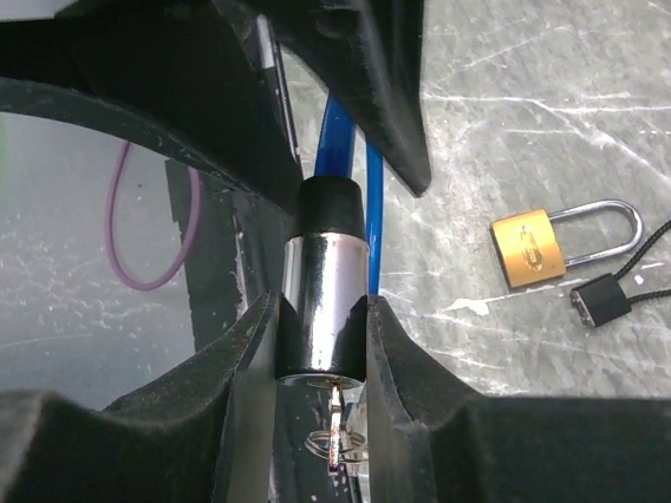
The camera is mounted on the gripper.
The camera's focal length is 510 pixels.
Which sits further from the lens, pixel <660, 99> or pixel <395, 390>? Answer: Pixel <660, 99>.
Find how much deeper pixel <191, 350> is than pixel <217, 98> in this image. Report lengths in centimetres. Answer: About 31.7 cm.
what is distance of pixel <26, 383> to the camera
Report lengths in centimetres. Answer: About 50.4 cm.
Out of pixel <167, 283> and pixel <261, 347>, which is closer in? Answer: Pixel <261, 347>.
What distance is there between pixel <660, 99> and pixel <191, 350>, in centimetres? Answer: About 46.4 cm.
